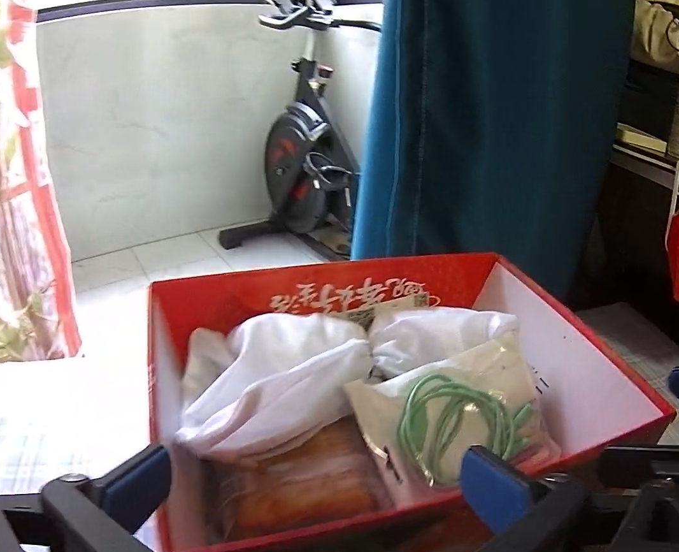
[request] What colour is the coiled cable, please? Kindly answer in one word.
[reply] Green
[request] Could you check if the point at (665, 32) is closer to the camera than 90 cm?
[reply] Yes
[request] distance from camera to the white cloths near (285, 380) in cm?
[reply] Depth: 25.0 cm.
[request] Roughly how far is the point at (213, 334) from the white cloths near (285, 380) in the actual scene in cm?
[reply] Close to 11.5 cm.
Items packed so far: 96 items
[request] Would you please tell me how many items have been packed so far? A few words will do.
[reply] 96 items
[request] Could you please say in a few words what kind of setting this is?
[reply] Indoors, in a room at home
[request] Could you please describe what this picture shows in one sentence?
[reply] An open box holding white cloths, a coiled green cable and a packaged brown item sits in front of a gripper, with a curtain and an exercise bike behind it.
